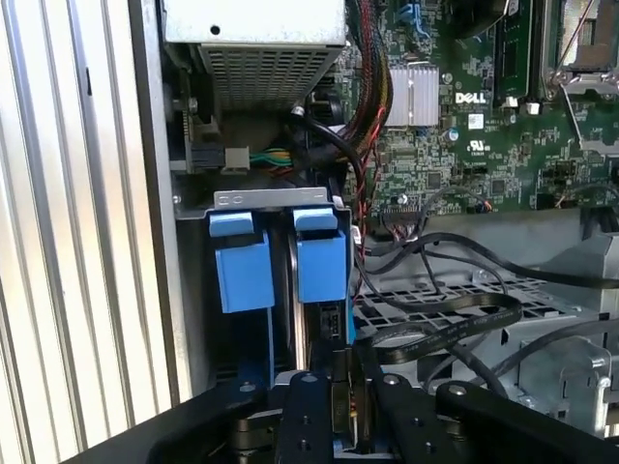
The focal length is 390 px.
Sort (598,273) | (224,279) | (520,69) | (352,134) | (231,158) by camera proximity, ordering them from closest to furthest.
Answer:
(224,279), (231,158), (352,134), (598,273), (520,69)

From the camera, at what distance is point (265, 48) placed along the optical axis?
136mm

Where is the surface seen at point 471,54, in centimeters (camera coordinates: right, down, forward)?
(12.6, -14.2, 29.4)

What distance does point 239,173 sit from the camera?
0.713 ft

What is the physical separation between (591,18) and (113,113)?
0.382 m

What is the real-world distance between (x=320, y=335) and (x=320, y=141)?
4.84 inches

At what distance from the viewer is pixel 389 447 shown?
8.0cm

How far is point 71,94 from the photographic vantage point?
0.267 metres

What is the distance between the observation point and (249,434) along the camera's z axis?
0.093 metres

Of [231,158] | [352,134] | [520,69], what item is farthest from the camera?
[520,69]

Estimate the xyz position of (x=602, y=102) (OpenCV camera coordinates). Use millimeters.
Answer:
(250, -115, 323)

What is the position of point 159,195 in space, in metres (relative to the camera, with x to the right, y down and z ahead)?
(-0.051, -0.014, 0.130)

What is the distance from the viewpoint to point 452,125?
301 mm

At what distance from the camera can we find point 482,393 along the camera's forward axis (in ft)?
0.307

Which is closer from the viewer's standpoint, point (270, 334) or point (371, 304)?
point (270, 334)

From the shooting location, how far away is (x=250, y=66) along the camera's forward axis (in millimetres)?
155

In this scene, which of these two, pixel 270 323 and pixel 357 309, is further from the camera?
pixel 357 309

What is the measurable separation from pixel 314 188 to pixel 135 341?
224mm

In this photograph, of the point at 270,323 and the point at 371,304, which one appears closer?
the point at 270,323

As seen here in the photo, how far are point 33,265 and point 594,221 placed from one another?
0.471m

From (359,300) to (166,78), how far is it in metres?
0.209

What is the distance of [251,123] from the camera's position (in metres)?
0.266

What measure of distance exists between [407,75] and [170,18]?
202 mm
